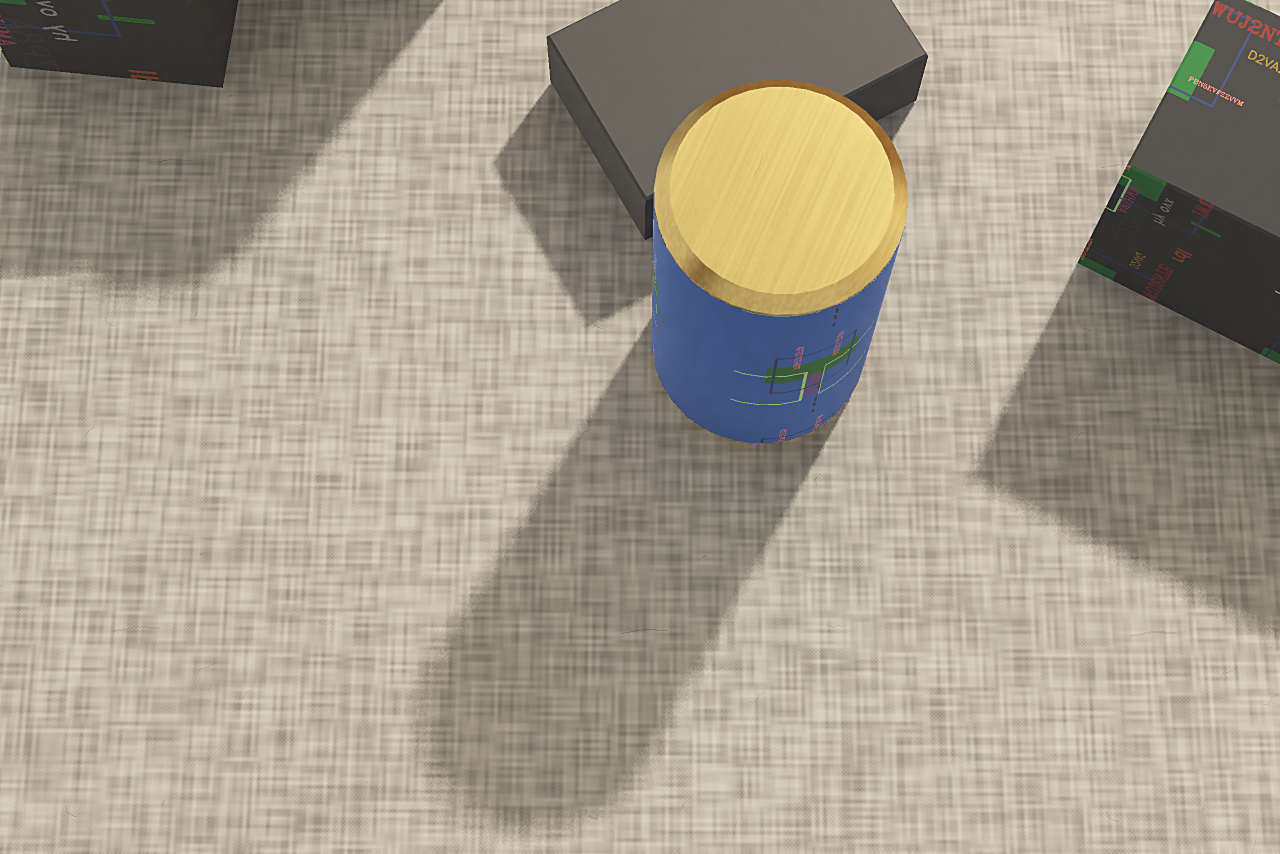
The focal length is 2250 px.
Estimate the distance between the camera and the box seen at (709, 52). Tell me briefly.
It's 690 millimetres away.
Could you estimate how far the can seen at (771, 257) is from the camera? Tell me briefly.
The camera is 574 millimetres from the can seen at (771, 257).
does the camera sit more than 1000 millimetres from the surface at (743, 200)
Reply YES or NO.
NO
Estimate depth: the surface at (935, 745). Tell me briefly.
About 659 millimetres from the camera.
